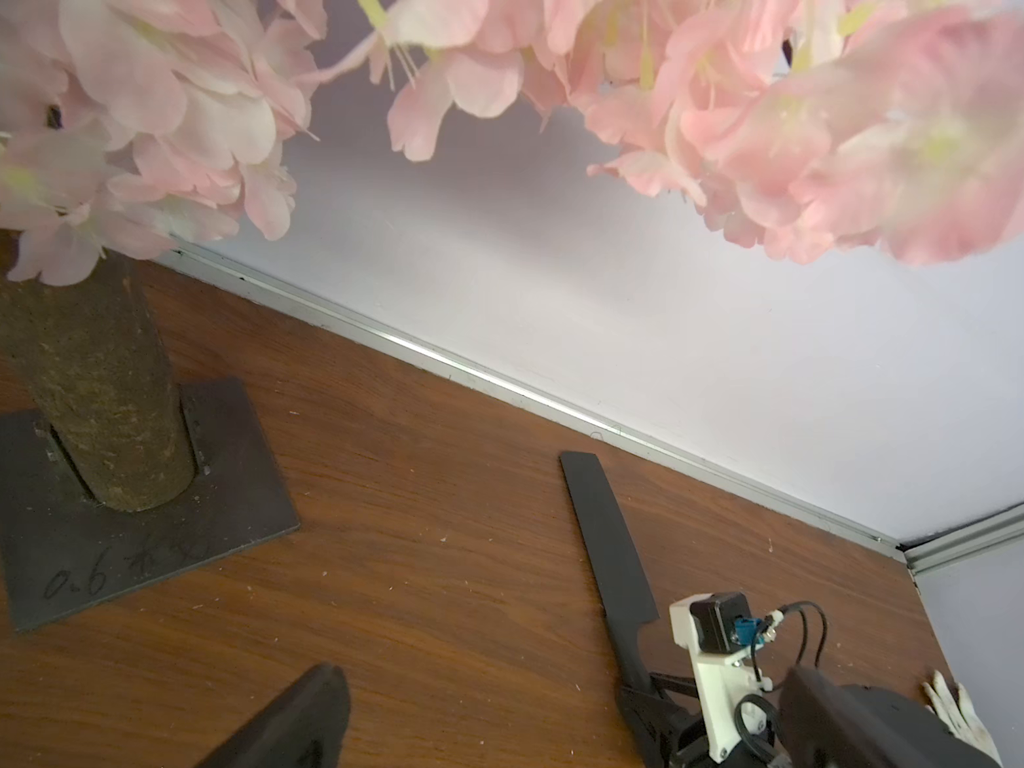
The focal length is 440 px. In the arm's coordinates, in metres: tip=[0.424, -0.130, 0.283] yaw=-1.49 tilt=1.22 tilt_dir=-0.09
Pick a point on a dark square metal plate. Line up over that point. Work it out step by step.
Dark square metal plate: pixel (79, 552)
Where the gripper would land: (381, 763)
Error right in the picture ≈ -0.201 m
Error up in the picture ≈ 0.090 m
Picture right, in the arm's axes = (cos(yaw), sin(yaw)) = (cos(-1.49), sin(-1.49)) = (0.081, -0.997)
Picture up, in the arm's axes = (-sin(yaw), cos(yaw)) = (0.997, 0.081)
Move = error right · picture right + error up · picture up = -0.201 · (0.081, -0.997) + 0.090 · (0.997, 0.081) = (0.073, 0.208) m
New position = tip + move = (0.424, -0.130) + (0.073, 0.208) = (0.497, 0.078) m
Distance to move = √(0.073² + 0.208²) = 0.220 m
Lined up before the move (within 0.02 m)? 0.220 ≥ 0.02, so no
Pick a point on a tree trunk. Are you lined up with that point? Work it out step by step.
Tree trunk: pixel (79, 339)
Where the gripper would land: (381, 763)
Error right in the picture ≈ -0.174 m
Error up in the picture ≈ 0.115 m
Picture right, in the arm's axes = (cos(yaw), sin(yaw)) = (cos(-1.49), sin(-1.49)) = (0.081, -0.997)
Picture up, in the arm's axes = (-sin(yaw), cos(yaw)) = (0.997, 0.081)
Move = error right · picture right + error up · picture up = -0.174 · (0.081, -0.997) + 0.115 · (0.997, 0.081) = (0.101, 0.183) m
New position = tip + move = (0.424, -0.130) + (0.101, 0.183) = (0.525, 0.053) m
Distance to move = √(0.101² + 0.183²) = 0.209 m
Lined up (within 0.02 m)? 0.209 ≥ 0.02, so no
